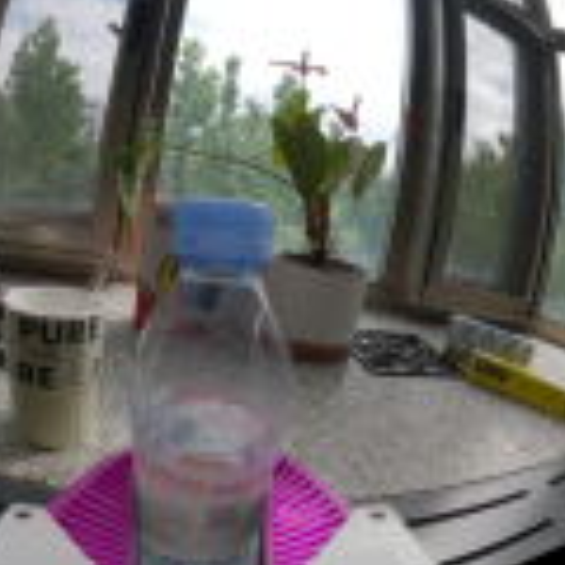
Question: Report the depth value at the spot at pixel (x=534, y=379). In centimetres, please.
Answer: It's about 62.2 centimetres away.

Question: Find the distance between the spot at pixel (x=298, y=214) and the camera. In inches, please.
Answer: Roughly 41.1 inches.

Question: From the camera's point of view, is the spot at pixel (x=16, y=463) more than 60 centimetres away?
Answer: no

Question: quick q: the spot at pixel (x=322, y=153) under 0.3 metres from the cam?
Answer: no

